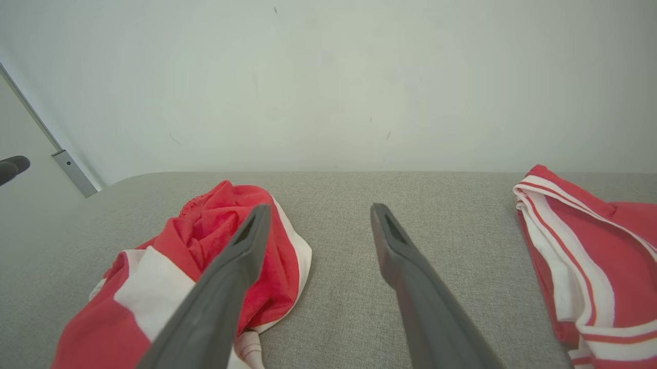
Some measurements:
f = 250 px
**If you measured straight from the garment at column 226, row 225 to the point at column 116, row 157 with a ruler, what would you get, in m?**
0.867 metres

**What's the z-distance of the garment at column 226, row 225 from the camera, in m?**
0.180 metres

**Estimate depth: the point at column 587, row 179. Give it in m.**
0.297 metres

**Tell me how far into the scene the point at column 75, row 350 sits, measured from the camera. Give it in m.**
0.130 metres

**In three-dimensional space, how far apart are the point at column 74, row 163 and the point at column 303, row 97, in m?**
0.884 metres

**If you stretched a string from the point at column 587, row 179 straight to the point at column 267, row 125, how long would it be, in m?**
0.539 metres

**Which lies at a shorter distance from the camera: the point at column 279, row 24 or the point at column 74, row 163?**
The point at column 279, row 24

